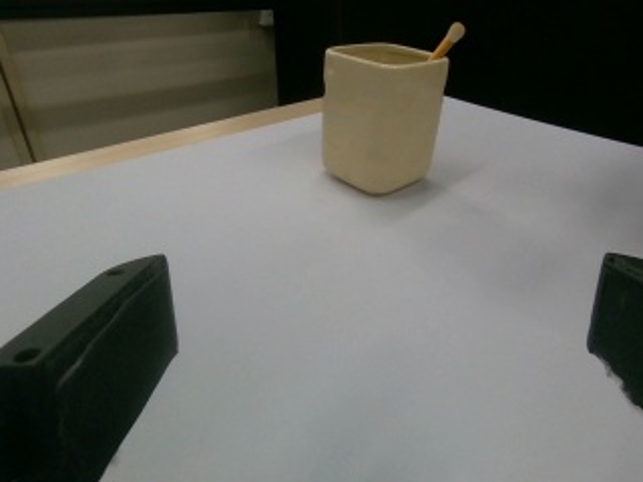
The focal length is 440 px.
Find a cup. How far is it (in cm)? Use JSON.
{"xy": [382, 99], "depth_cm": 33.1}
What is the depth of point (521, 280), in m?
0.293
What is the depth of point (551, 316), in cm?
26.5
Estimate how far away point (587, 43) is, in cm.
79.7
